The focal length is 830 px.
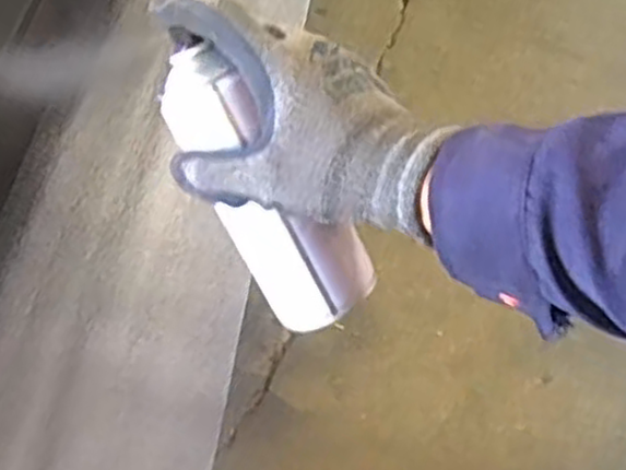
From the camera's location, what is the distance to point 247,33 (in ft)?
1.358

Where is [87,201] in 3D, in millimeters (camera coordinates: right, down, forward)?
(-184, -27, 674)

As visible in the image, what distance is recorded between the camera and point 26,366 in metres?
0.581

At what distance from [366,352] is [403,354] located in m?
0.030

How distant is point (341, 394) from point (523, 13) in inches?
17.75

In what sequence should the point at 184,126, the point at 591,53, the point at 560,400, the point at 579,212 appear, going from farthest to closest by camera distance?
the point at 591,53 → the point at 560,400 → the point at 184,126 → the point at 579,212

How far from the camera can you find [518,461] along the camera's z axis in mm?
615

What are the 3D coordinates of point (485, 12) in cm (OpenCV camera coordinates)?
(17.8, -23.0, 86.4)

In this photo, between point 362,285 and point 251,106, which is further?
point 362,285

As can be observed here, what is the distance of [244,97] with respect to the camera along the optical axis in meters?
0.424

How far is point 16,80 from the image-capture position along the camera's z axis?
546 mm

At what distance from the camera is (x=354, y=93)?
409 millimetres

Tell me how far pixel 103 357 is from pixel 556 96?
49.3 centimetres

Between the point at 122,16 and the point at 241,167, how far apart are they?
0.442m

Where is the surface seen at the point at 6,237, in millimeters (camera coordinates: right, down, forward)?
(-238, 2, 637)

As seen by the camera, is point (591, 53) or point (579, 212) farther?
point (591, 53)

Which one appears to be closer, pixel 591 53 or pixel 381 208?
pixel 381 208

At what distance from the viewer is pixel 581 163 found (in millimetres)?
352

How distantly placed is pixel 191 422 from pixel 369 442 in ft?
0.463

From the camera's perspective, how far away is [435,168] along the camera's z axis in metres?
0.385

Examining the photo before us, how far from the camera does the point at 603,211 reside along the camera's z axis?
1.137 ft

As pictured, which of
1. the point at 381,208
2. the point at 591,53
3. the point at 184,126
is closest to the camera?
the point at 381,208

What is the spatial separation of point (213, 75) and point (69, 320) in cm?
26.0
